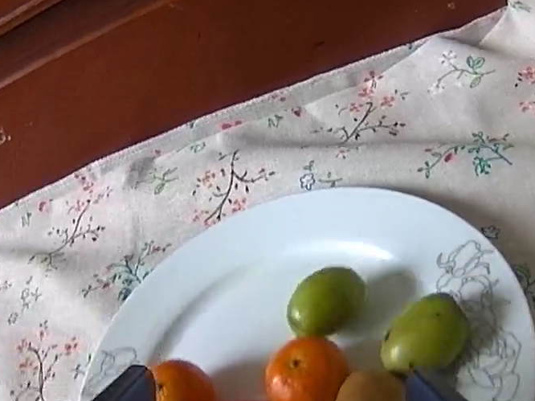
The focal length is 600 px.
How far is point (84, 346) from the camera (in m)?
0.314
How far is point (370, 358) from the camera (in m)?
0.238
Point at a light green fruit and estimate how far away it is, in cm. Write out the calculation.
Pixel: (430, 333)
Edges: (384, 337), (468, 327)
Size in pixels = √((468 - 384)² + (337 - 327)²) = 85 px
Actual size ≈ 3.2 cm
Depth = focal length × actual size / size in pixels = 600 × 3.2 / 85 = 22.6 cm
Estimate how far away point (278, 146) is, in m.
0.348
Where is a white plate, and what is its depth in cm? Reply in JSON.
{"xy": [212, 308], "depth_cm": 29.0}
